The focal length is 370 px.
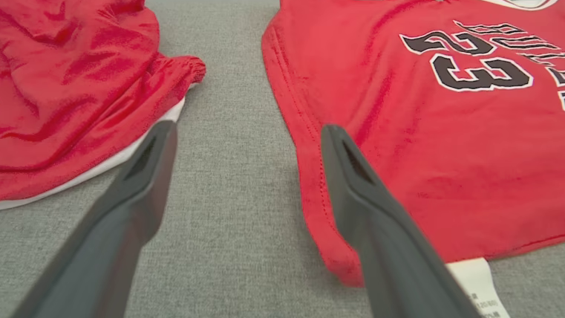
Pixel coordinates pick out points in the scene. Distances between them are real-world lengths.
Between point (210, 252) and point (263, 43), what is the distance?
0.192m

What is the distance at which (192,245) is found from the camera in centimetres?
18.2

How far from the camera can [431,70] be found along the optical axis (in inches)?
11.31

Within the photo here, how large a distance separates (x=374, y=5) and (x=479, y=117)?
0.182 metres

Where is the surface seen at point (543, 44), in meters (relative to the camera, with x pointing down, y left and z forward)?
(-0.106, -0.241, 0.347)

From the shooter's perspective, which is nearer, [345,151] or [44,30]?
[345,151]

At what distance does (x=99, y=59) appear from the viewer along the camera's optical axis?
0.700 feet

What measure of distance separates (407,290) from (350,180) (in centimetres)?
2.6

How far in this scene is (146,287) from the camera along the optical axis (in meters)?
0.167

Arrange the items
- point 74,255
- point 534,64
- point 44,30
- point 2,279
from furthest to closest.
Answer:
point 534,64
point 44,30
point 2,279
point 74,255

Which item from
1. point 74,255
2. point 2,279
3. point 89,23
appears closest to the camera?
point 74,255

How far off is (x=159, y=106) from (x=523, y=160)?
220 mm

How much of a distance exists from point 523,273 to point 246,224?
0.136 m

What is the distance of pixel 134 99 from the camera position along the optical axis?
0.709ft

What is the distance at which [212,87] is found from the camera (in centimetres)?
26.0

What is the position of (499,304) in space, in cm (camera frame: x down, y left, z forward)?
(6.5, -9.7, 18.1)

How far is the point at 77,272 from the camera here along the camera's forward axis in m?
0.062

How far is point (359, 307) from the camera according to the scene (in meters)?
0.175

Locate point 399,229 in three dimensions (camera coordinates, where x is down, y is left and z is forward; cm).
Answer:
(1.4, -2.2, 7.6)

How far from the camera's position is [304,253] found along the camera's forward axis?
0.611 ft

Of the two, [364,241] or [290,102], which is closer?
[364,241]

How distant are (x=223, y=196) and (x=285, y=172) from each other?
39 millimetres

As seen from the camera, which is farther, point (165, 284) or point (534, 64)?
point (534, 64)
